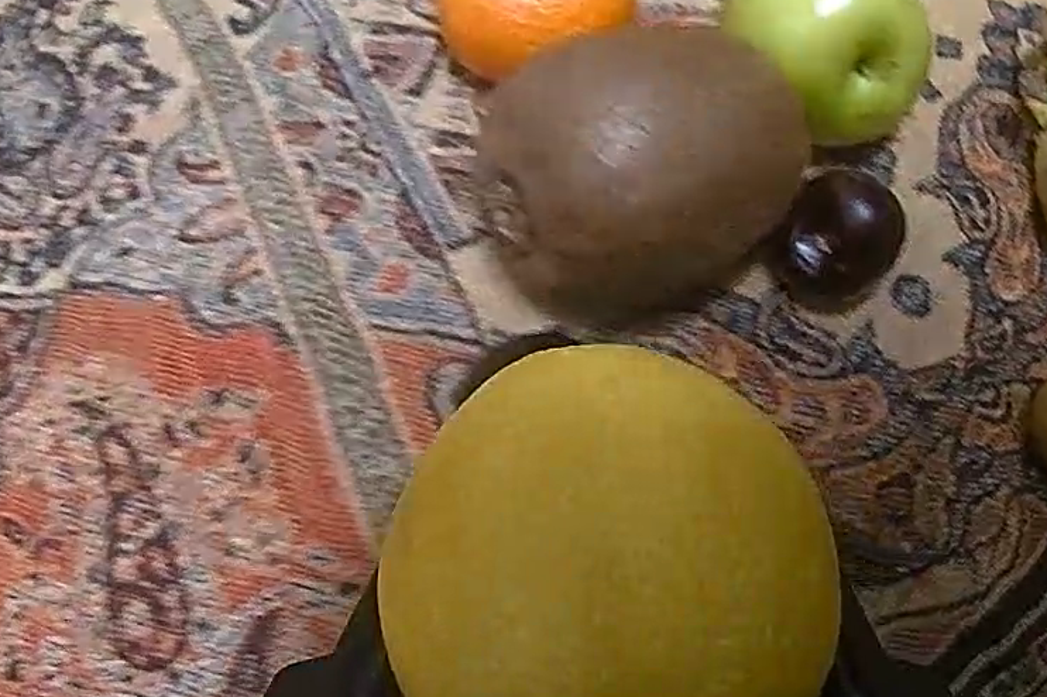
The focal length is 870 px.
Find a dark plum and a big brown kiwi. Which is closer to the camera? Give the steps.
Dark plum: pixel (841, 237), depth ≈ 16.4 cm
Big brown kiwi: pixel (646, 164), depth ≈ 14.1 cm
Compare the depths: 14.1 < 16.4
Closer: big brown kiwi
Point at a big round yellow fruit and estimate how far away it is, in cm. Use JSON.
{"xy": [608, 577], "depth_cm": 8.1}
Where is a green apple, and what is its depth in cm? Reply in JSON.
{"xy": [830, 38], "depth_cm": 16.7}
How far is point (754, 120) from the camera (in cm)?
14.9
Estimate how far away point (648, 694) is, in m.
0.078
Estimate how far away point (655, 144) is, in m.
0.142
